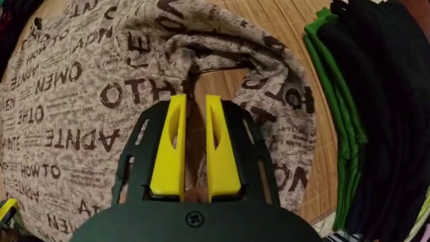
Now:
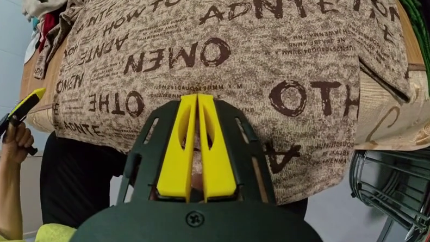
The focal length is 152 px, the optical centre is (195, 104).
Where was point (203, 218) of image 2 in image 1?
on the gripper
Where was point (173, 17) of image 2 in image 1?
[60, 194]
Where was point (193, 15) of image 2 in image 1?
[72, 201]
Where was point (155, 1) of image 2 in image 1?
[44, 163]
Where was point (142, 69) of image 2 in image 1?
[58, 229]
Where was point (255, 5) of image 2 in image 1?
hidden
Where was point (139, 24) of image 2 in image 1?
[42, 185]
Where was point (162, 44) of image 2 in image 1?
[63, 217]
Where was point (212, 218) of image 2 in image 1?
on the gripper
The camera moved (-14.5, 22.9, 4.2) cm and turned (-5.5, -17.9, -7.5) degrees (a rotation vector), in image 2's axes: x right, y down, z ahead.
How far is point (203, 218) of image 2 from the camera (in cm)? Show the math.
Match in image 1: it moves with the camera, so can't triangulate
Depth: about 4.5 cm
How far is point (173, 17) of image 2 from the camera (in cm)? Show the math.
Match in image 1: (60, 194)
Lens distortion: too large to triangulate
Depth: about 19.8 cm
